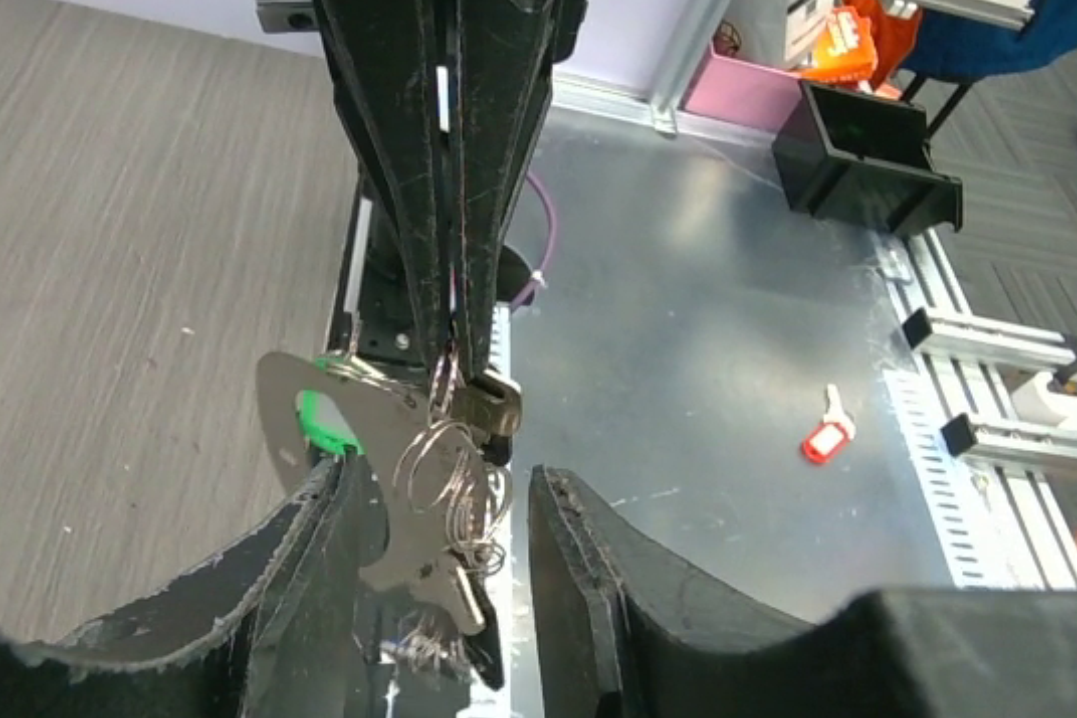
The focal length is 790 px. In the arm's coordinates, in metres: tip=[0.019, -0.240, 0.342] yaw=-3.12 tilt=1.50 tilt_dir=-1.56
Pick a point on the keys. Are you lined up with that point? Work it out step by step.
Keys: pixel (437, 505)
Going straight down, the gripper lands at: (417, 549)
Error right in the picture ≈ 0.003 m
Error up in the picture ≈ 0.008 m
Picture right, in the arm's axes = (cos(yaw), sin(yaw)) = (cos(-3.12), sin(-3.12)) = (-1.000, -0.022)
Picture up, in the arm's axes = (-sin(yaw), cos(yaw)) = (0.022, -1.000)
Move = error right * picture right + error up * picture up = 0.003 * (-1.000, -0.022) + 0.008 * (0.022, -1.000) = (-0.003, -0.008) m
New position = tip + move = (0.019, -0.240) + (-0.003, -0.008) = (0.016, -0.248) m
Length of the move = sqrt((-0.003)^2 + (-0.008)^2) = 0.009 m
Lined up (within 0.02 m)? 0.009 < 0.02, so yes
